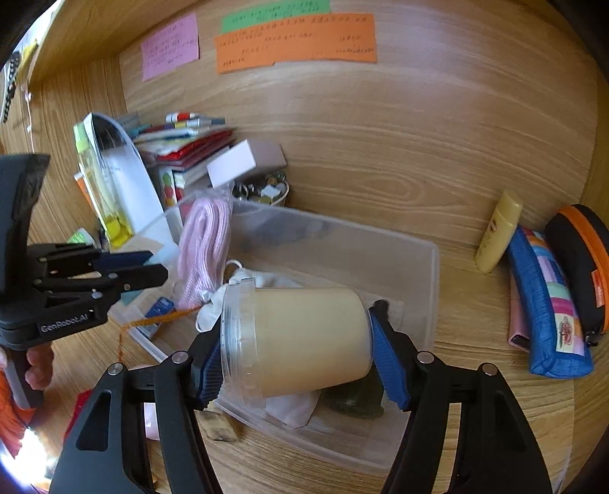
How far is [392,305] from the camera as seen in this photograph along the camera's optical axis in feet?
0.682

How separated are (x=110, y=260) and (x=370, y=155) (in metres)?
0.287

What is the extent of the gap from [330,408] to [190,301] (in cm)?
14.0

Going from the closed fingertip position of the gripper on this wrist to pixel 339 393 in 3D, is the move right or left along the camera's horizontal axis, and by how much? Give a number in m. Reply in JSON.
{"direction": "right", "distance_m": 0.022}

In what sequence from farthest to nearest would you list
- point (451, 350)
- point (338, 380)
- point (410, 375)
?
point (451, 350) → point (338, 380) → point (410, 375)

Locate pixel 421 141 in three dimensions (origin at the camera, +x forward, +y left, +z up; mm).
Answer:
(217, -136, 125)

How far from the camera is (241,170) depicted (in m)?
0.243

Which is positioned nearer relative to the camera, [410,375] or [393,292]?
[410,375]

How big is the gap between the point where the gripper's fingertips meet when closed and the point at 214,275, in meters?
0.090

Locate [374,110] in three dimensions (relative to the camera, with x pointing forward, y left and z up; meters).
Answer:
(0.217, -0.081, 0.157)

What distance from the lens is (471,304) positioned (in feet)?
0.649

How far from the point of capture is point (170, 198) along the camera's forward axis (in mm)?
262

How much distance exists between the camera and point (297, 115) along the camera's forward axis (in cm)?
25.3

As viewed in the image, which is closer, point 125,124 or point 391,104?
point 391,104

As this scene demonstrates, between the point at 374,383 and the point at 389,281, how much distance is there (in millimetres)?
104

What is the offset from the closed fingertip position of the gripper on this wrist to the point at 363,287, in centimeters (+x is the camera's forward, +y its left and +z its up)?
(9.3, -6.0, 0.3)

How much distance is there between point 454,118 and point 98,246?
544 mm

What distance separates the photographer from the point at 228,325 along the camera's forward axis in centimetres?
8.8

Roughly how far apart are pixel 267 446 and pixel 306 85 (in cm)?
34.8

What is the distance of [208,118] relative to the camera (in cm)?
26.0

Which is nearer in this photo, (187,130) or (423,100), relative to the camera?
(423,100)

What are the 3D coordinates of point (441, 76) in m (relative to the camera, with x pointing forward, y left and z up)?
(0.159, -0.147, 0.184)

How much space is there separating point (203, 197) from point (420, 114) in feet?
0.807

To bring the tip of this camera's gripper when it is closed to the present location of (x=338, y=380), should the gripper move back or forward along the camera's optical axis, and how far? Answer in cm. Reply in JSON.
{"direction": "back", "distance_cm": 2.9}

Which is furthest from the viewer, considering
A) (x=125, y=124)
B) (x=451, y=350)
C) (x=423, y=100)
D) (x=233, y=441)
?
(x=125, y=124)

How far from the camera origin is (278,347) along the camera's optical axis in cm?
8.8

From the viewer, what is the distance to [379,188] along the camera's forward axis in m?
0.274
